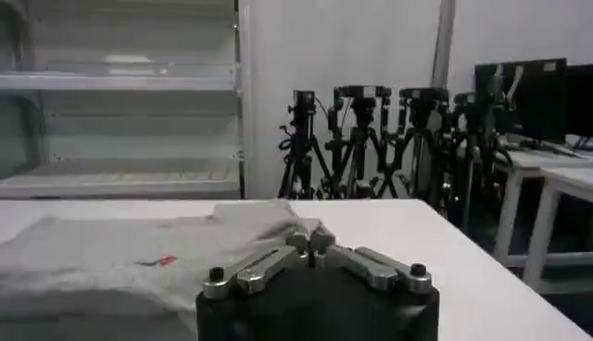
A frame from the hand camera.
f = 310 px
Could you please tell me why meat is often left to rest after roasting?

Resting helps the meat keep its juices when it is sliced.

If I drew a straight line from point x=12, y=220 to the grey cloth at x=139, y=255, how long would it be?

Roughly 36.5 cm in a straight line.

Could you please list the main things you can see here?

Grey cloth, white table, black tripods, shelves, monitor

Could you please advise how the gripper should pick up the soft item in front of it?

Pinch a fold and lift gently

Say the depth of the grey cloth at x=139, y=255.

Roughly 51.4 cm.

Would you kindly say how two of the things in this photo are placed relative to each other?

The grey cloth is lying on the white table.

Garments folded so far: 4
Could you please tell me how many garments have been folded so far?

So far, 4 garments have been folded.

